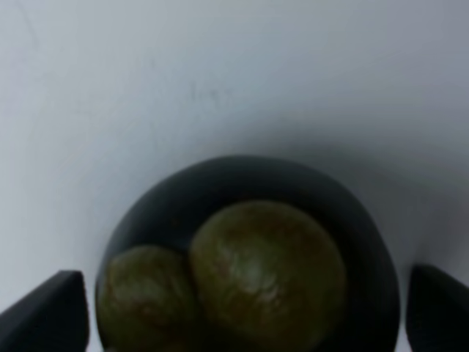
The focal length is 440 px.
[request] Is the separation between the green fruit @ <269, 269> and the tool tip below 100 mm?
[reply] Yes.
